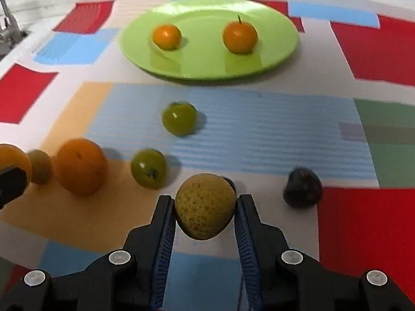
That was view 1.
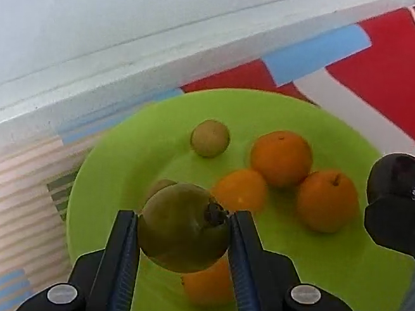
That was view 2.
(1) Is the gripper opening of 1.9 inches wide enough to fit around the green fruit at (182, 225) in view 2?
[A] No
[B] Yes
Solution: B
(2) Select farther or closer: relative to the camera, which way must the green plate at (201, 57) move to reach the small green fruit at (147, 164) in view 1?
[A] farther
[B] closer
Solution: B
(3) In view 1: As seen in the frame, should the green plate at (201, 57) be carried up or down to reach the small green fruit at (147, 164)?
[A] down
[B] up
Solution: A
